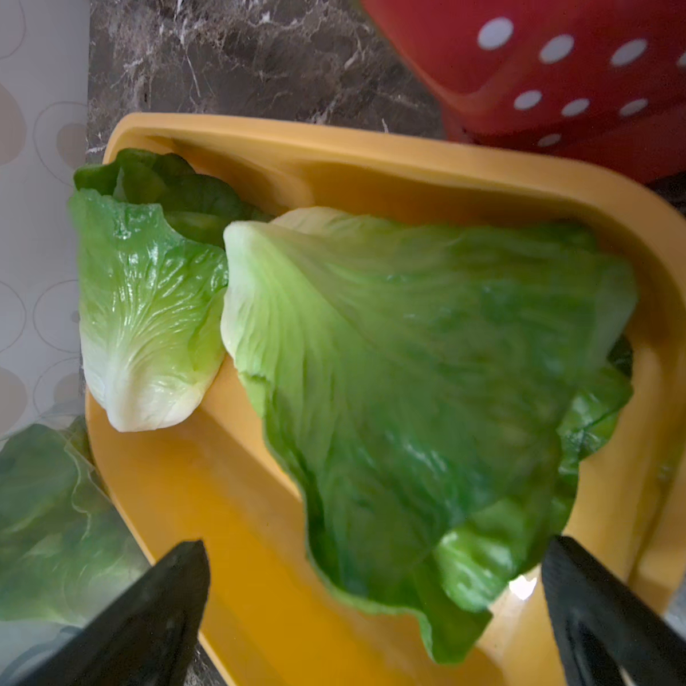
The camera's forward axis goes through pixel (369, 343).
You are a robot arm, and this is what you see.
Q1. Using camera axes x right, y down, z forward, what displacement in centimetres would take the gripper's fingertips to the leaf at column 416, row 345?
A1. [0.9, -5.0, -0.5]

